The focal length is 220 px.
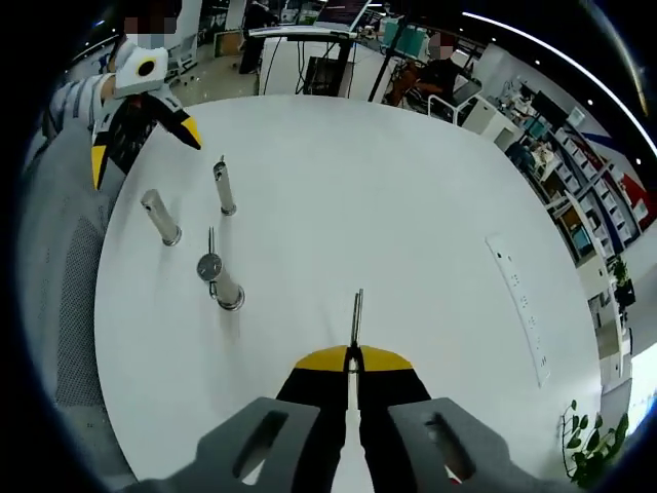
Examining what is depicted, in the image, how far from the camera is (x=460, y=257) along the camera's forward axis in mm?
272

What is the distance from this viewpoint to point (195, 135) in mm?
197

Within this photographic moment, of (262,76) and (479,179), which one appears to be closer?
(479,179)

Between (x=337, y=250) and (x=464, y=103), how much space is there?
210.5 cm

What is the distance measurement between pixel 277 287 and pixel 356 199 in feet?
0.487

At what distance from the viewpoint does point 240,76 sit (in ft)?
7.092

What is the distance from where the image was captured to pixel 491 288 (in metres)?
0.261

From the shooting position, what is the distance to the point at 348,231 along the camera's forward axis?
0.243 m

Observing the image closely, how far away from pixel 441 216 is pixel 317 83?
238.4cm

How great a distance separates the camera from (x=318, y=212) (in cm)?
24.7

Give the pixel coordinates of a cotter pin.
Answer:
(356, 313)

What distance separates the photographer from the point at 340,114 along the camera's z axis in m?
0.393

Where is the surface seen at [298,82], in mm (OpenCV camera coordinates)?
(-367, -1394, 1384)

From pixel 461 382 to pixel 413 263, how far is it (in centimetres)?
15.3

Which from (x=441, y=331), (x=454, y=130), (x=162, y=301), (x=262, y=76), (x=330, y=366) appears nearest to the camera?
(x=330, y=366)

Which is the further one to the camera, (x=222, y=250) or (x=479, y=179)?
(x=479, y=179)

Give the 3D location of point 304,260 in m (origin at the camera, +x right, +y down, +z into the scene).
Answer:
(-0.037, 0.009, 0.212)

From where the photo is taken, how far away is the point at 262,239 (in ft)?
0.692
